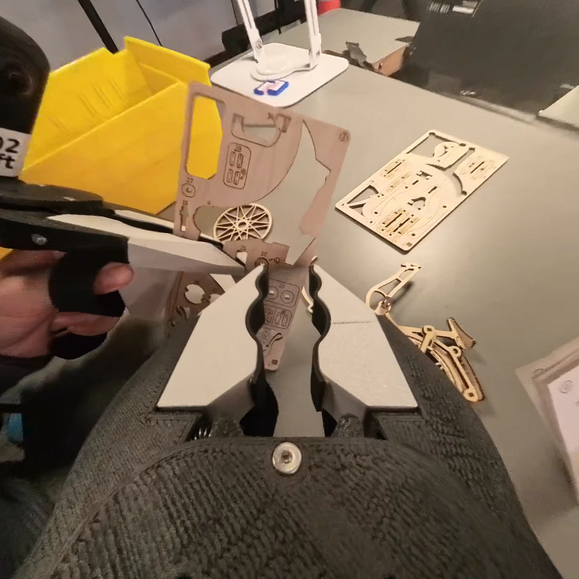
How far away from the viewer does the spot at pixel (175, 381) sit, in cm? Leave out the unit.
7.0

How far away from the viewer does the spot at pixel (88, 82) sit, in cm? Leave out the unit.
32.1

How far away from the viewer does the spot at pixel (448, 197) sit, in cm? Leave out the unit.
24.2

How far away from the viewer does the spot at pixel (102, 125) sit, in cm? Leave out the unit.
20.9

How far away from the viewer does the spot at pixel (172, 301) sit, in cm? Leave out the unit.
16.7

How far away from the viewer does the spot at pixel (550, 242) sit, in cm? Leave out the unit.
20.5

